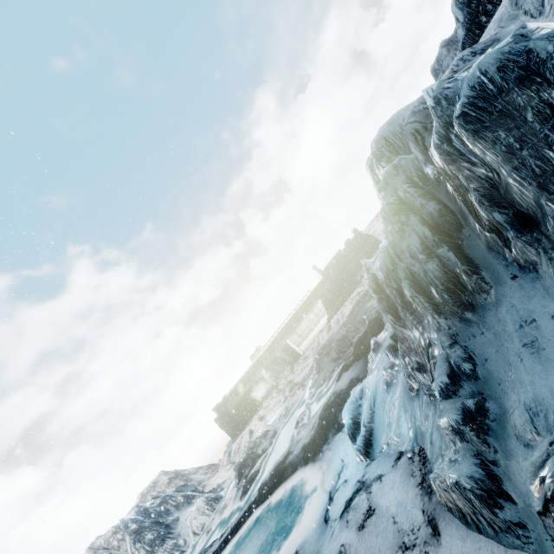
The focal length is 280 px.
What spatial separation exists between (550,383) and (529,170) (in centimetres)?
238

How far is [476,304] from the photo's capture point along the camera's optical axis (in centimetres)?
415

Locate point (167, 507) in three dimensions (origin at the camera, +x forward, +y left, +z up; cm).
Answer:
(2514, 994, -2094)

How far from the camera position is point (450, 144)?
12.5ft

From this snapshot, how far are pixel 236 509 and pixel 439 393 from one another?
17913 mm

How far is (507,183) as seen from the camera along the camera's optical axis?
132 inches

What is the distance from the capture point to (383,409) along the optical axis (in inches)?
308

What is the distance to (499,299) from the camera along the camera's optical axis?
3855 millimetres

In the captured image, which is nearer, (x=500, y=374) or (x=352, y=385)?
(x=500, y=374)

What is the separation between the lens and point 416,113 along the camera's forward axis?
505 centimetres

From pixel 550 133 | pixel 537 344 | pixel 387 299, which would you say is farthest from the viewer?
pixel 387 299

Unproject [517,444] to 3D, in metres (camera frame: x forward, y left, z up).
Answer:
(3.32, -2.88, -2.01)

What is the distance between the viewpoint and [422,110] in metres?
4.94

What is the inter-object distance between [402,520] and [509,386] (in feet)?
10.7

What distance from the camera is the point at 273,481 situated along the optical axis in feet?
42.9

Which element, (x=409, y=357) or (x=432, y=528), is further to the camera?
(x=409, y=357)

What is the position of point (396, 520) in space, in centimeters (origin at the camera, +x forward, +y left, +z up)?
(498, -214, -438)

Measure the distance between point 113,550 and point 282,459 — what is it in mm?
22660

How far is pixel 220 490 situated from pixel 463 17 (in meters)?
35.2

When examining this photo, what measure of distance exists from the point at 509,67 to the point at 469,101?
1.51ft

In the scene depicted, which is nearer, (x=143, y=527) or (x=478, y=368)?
(x=478, y=368)

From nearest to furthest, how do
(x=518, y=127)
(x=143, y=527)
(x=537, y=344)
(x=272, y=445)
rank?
(x=518, y=127), (x=537, y=344), (x=272, y=445), (x=143, y=527)

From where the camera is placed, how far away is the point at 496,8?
455 inches
